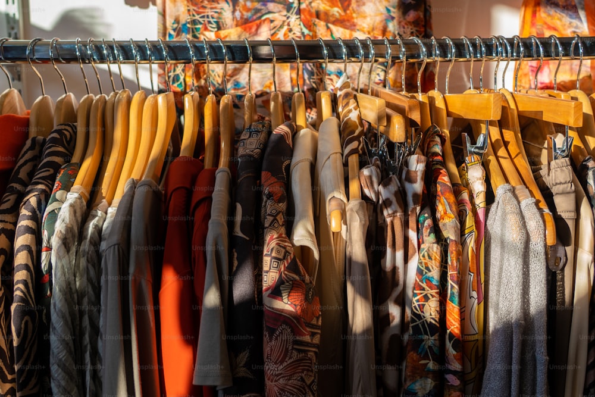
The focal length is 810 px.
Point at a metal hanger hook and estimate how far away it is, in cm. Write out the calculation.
Location: (422, 64)
Edge pixels: (420, 40), (420, 96)
Size in the image = 96 - 40 = 56 px
Real size ≈ 9.2 cm
Distance = focal length · real size / size in the image = 810 · 9.2 / 56 = 133.1 cm
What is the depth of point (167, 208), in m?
1.18
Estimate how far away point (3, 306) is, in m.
1.14
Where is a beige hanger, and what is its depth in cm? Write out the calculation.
Location: (162, 128)
Edge pixels: (156, 183), (162, 41)
Size in the image = √((162 - 156)² + (183 - 41)²) = 142 px
Real size ≈ 22.4 cm
Distance = focal length · real size / size in the image = 810 · 22.4 / 142 = 127.8 cm
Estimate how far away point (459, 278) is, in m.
1.15
